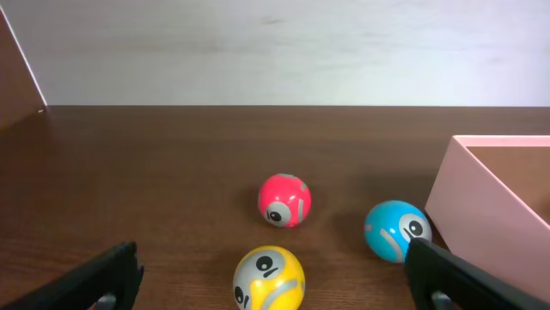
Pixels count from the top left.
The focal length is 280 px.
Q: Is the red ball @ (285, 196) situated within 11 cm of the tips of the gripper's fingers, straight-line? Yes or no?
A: no
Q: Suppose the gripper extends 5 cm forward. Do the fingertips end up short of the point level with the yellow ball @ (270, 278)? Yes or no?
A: yes
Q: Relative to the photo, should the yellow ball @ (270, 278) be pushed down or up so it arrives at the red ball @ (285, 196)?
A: up
